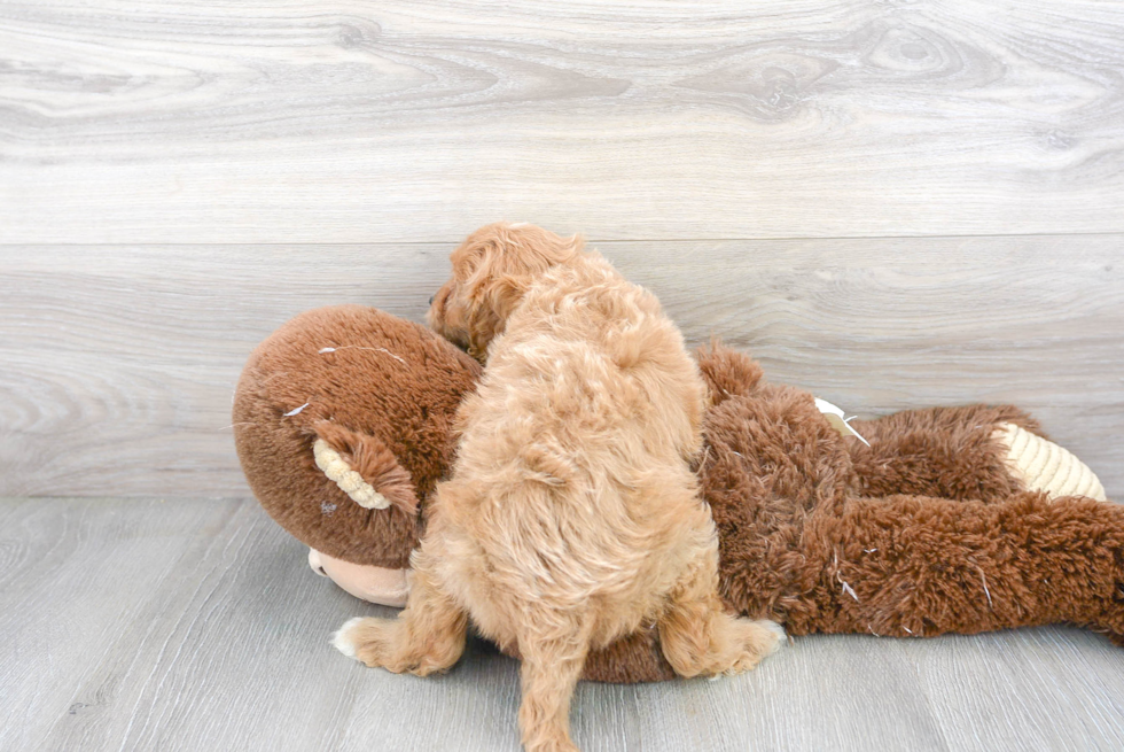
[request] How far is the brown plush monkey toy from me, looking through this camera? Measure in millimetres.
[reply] 745mm
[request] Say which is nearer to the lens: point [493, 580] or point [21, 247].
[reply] point [493, 580]
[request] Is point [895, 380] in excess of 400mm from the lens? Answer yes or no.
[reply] yes
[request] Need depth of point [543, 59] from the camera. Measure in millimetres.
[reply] 787mm
